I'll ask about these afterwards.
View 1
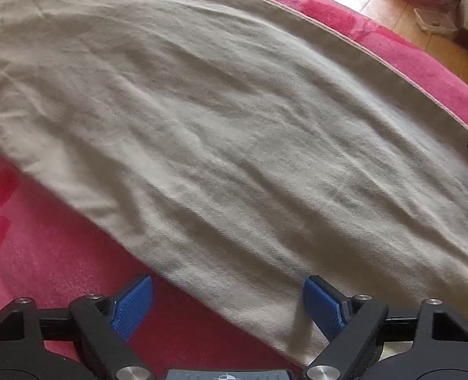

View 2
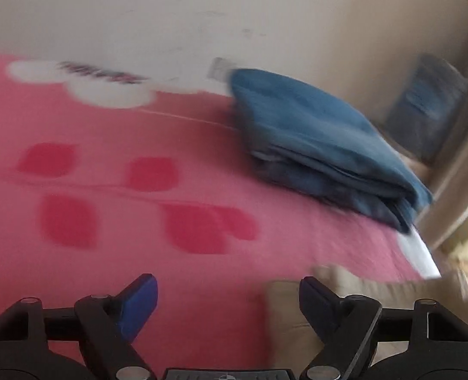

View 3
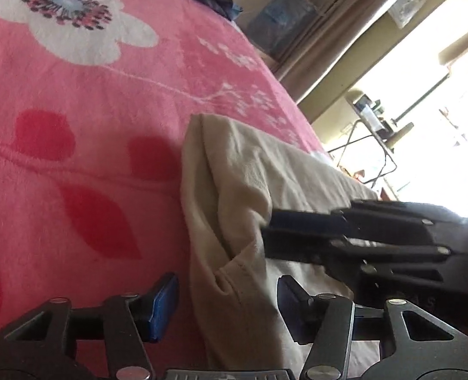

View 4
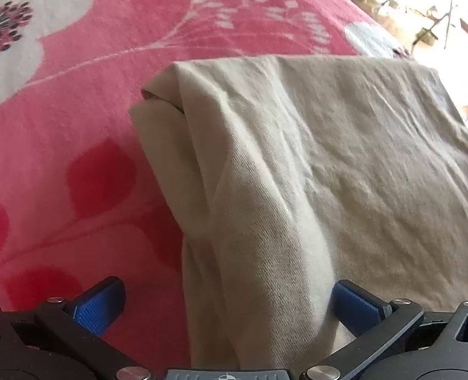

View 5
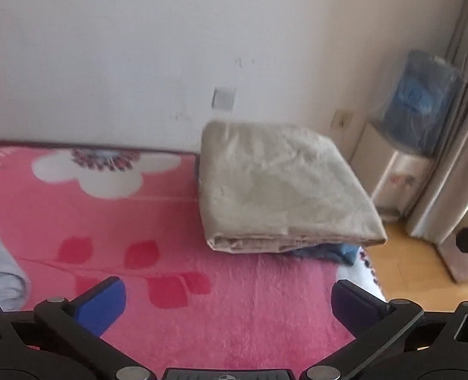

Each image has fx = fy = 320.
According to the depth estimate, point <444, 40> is 1029 mm from the camera.
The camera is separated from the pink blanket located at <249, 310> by 343 mm.
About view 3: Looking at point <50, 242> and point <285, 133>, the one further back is point <285, 133>.
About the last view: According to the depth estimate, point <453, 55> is 1009 mm from the camera.
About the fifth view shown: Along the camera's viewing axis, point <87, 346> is 68 mm out.
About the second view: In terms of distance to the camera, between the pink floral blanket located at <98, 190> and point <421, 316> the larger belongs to the pink floral blanket located at <98, 190>.
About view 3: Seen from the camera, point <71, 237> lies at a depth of 152 mm.
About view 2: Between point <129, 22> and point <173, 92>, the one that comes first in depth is point <173, 92>.
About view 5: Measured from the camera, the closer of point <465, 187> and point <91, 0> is point <91, 0>.
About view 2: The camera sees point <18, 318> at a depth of 76 mm.
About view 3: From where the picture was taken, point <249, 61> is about 601 mm away.
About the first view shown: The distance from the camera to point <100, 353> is 65 mm.
